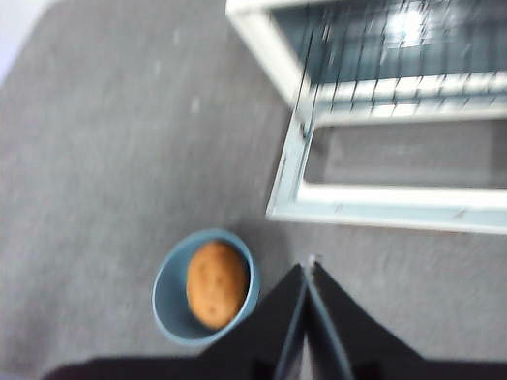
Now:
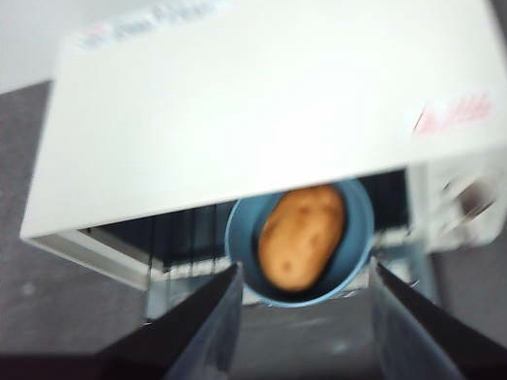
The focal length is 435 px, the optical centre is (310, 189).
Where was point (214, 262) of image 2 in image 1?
[355, 87]
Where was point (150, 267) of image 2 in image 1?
[302, 81]
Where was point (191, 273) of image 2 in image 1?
[333, 96]
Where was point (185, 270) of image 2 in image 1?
[329, 92]
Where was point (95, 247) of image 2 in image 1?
[271, 41]
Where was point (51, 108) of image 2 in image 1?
out of view
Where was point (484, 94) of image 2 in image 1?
out of view
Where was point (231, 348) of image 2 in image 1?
on the gripper
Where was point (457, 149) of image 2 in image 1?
out of view
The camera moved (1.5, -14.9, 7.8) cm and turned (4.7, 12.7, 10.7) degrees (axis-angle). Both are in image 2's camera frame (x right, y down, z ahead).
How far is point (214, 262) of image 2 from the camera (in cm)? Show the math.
Same point in image 1: (355, 87)
Lens distortion: small
Corrected for the turn = (355, 87) rotated by (-4.7, -12.7, -10.7) degrees = (242, 126)
Disparity in y = 126 - 262 = -136 px
Pixels from centre = 126 - 189 = -63 px
Depth = (focal length * move down - pixels from centre * move ahead) / disparity = (435 * (-14.9) - (-63) * 7.8) / (-136) = (-6481.5 - (-491.4)) / (-136) = -5990.1 / (-136) = 44.0 cm
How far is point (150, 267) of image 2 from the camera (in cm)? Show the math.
Same point in image 1: (302, 81)
Lens distortion: small
Corrected for the turn = (302, 81) rotated by (-4.7, -12.7, -10.7) degrees = (188, 128)
Disparity in y = 128 - 267 = -139 px
Pixels from centre = 128 - 189 = -61 px
Depth = (focal length * move down - pixels from centre * move ahead) / disparity = (435 * (-14.9) - (-61) * 7.8) / (-139) = (-6481.5 - (-475.8)) / (-139) = -6005.7 / (-139) = 43.2 cm
